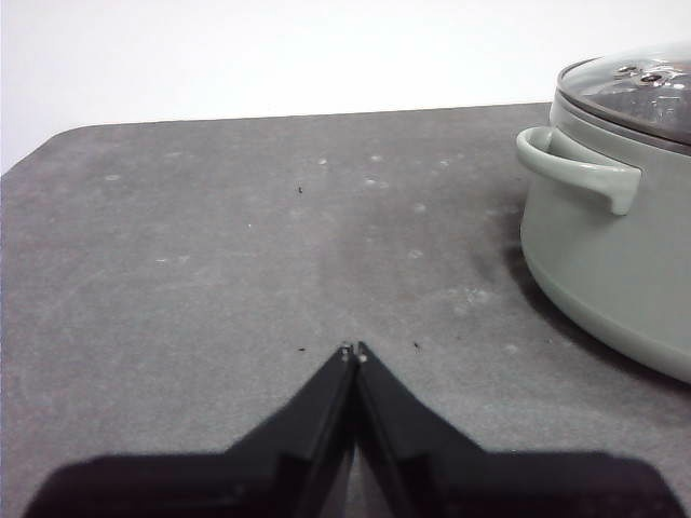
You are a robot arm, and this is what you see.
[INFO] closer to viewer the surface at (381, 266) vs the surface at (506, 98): the surface at (381, 266)
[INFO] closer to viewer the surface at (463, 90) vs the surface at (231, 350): the surface at (231, 350)
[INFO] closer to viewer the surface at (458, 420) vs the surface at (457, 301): the surface at (458, 420)
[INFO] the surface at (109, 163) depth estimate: 0.589 m
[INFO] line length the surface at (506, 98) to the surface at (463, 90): 0.075 m
